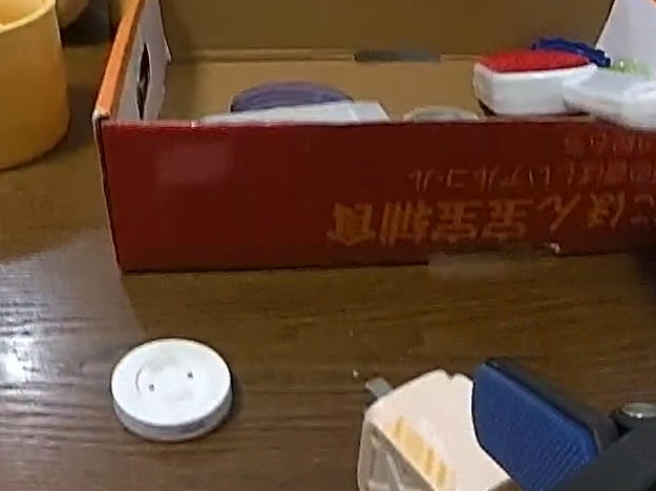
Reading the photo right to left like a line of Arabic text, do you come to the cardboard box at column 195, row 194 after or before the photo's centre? After
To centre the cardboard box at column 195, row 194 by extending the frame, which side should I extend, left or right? Left
